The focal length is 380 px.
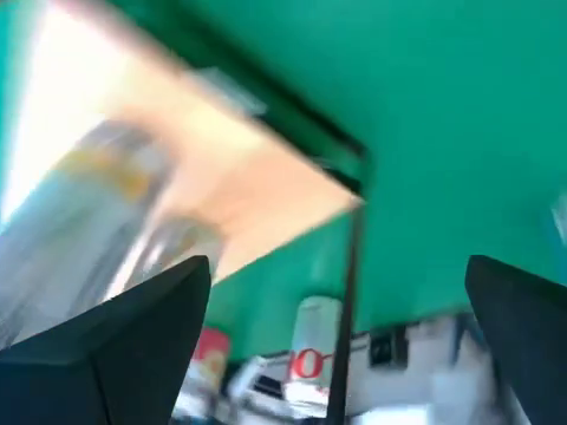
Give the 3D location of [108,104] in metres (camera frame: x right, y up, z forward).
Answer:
(-0.097, 0.060, 0.222)

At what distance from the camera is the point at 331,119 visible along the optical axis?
256 mm

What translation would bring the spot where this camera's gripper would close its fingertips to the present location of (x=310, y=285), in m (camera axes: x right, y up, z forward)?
(0.013, -0.067, 0.347)

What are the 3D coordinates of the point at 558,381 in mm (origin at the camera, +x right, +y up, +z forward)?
(53, -33, 70)

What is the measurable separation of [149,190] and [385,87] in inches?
6.04

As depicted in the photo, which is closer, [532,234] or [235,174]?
[235,174]

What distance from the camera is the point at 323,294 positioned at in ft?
1.532

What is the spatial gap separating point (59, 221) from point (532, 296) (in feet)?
0.656

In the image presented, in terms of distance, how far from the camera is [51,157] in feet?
0.897

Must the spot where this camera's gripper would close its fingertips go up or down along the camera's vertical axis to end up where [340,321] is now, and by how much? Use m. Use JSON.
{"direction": "down", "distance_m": 0.038}

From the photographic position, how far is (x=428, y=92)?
226mm

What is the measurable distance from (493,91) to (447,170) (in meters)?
0.069

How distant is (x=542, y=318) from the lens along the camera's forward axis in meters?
0.074

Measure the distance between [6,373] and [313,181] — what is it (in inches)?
8.01

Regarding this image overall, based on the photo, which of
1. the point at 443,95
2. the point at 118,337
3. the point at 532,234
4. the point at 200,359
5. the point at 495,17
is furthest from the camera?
the point at 200,359

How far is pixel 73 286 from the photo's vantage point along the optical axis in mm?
189

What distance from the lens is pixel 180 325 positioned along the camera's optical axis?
0.089 m

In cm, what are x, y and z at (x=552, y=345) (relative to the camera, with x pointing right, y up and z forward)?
(5.3, -2.6, 7.2)

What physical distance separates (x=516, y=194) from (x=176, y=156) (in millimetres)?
246

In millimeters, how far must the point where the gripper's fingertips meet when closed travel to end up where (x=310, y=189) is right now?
143

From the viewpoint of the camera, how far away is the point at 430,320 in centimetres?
47.8

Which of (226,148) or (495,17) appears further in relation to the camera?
(226,148)

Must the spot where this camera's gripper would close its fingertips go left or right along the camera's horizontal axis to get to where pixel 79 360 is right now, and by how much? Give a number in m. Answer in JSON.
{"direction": "left", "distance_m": 0.049}

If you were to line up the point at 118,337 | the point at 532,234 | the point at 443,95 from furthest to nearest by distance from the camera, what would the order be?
the point at 532,234 → the point at 443,95 → the point at 118,337

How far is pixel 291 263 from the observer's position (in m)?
0.423

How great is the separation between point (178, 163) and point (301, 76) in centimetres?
9.5

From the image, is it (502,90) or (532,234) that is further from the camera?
(532,234)
